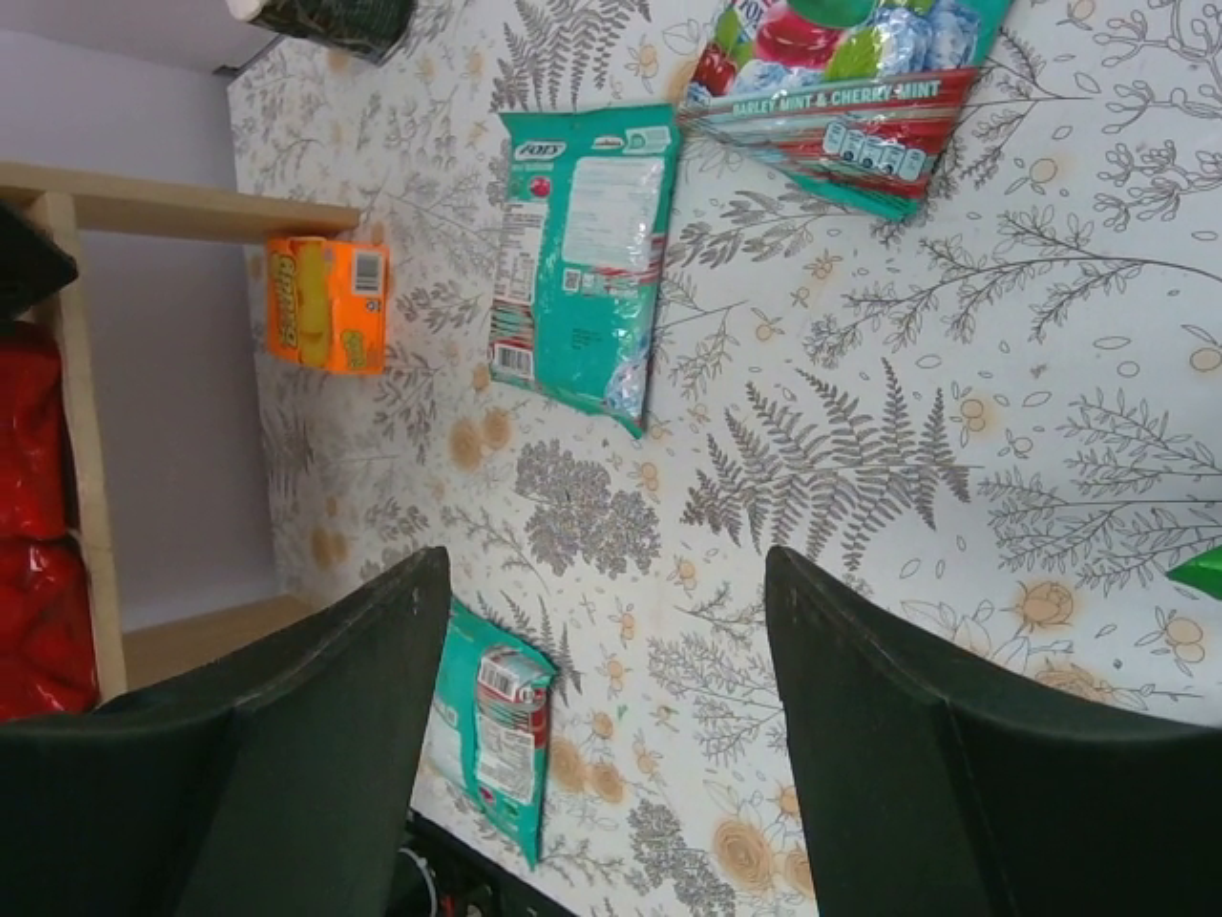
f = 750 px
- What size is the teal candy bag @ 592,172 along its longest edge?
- I'd say 166 millimeters.
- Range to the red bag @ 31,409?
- 493 millimeters.
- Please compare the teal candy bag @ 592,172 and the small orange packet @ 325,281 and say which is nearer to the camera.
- the teal candy bag
